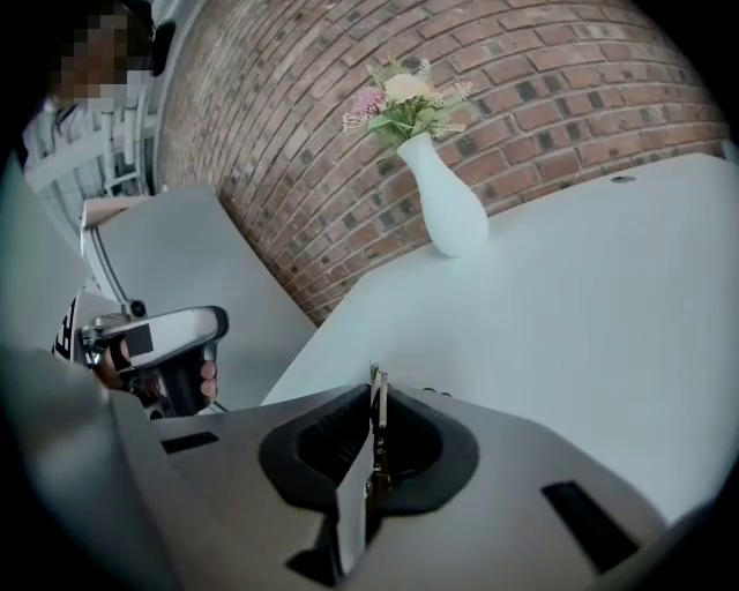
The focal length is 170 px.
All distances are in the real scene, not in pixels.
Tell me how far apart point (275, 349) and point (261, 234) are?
0.507 metres

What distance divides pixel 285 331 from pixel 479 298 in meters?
0.714

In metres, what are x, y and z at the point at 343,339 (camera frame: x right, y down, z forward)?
(-0.056, 0.086, 0.339)

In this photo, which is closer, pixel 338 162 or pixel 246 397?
pixel 338 162

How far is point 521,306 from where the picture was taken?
0.153 metres

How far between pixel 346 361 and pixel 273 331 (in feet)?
1.695

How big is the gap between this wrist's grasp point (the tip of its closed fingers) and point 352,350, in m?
0.190

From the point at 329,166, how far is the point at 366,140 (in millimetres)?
131

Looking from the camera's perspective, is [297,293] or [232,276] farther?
[297,293]

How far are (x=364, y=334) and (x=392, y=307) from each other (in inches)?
2.77

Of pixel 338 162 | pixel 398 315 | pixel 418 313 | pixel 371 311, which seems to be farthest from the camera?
pixel 338 162

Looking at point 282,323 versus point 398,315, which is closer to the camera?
point 398,315

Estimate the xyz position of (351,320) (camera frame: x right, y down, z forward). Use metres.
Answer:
(-0.045, 0.053, 0.383)

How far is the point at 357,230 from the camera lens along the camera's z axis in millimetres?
527

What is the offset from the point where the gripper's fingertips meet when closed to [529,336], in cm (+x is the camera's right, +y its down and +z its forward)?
(14.9, -1.7, 1.9)

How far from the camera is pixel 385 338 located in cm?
26.2

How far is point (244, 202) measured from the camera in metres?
0.616

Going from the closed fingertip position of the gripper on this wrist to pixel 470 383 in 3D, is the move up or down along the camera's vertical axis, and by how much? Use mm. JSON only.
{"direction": "down", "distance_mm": 24}

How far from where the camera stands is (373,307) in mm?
367

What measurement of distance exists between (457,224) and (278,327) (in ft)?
2.342

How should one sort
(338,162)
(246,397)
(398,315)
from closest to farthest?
(398,315)
(338,162)
(246,397)

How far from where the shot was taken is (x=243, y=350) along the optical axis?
0.537 metres

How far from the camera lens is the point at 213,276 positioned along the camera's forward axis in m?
0.513

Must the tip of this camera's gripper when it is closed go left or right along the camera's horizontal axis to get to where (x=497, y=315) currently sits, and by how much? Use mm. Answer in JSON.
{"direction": "right", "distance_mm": 143}

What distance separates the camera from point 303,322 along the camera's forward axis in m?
0.767

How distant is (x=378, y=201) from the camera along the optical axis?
0.450m

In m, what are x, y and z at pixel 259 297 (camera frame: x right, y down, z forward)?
(-0.457, 0.004, 0.640)
